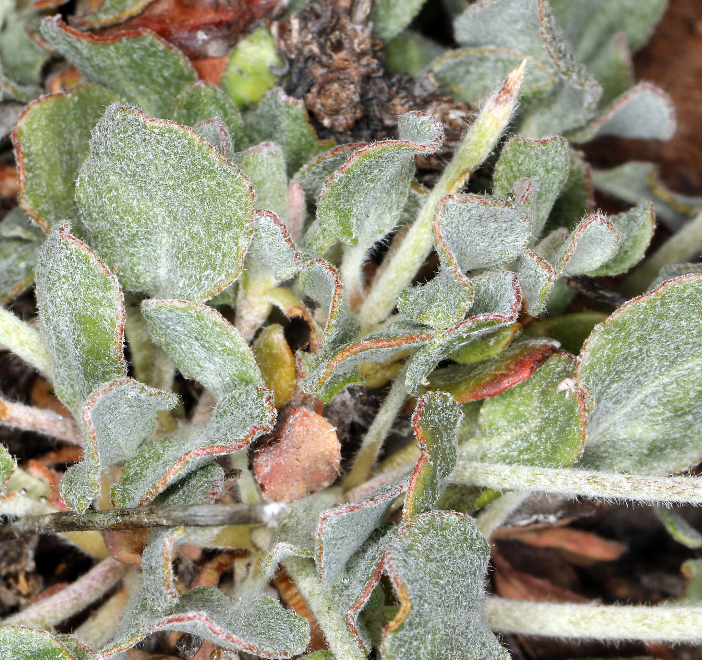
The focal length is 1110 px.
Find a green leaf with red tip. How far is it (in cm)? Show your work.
Pixel: (164, 206)
Endpoints: (99, 121), (226, 286)
Size in the image = √((226 − 99)² + (286 − 121)²) = 208 px
Actual size ≈ 1.4 cm
Distance from the camera = focal length × actual size ÷ size in the image = 1110 × 1.4 ÷ 208 = 7.5 cm
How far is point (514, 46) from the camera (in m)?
0.093
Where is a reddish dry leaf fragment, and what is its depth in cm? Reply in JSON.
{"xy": [576, 542], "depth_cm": 9.4}
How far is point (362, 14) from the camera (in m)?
0.090
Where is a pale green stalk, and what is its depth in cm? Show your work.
Pixel: (444, 186)
Endpoints: (366, 325), (525, 62)
Size in the image = √((525 − 366)² + (325 − 62)²) = 307 px
Actual size ≈ 2.2 cm
Distance from the camera = focal length × actual size ÷ size in the image = 1110 × 2.2 ÷ 307 = 8.0 cm
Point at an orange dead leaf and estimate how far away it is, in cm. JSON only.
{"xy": [299, 458], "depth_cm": 7.6}
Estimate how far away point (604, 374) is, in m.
0.076
